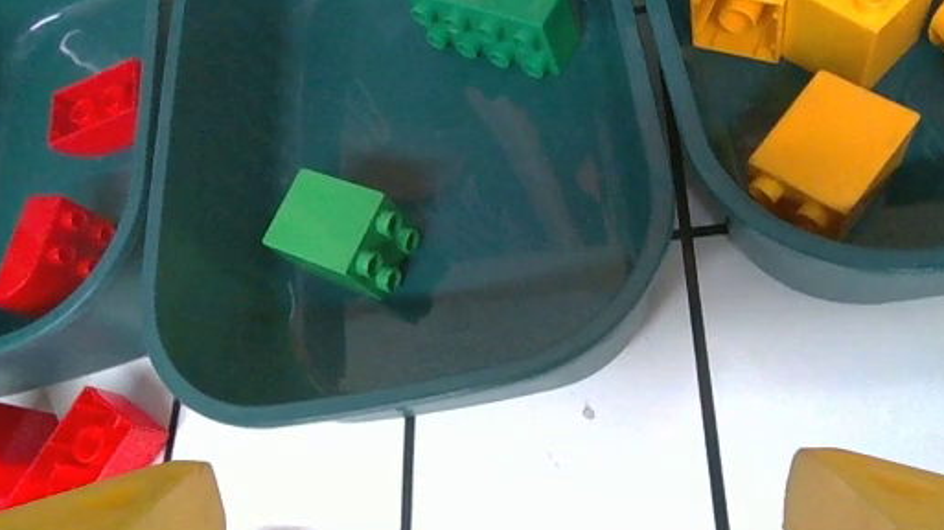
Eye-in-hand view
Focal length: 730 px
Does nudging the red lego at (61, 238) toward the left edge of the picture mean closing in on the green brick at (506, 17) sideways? No.
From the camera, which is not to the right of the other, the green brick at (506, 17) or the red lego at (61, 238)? The red lego.
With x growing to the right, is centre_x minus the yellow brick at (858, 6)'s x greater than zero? No.
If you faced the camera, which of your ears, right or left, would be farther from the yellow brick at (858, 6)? Right.
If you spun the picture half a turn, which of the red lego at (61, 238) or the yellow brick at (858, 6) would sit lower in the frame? The yellow brick.
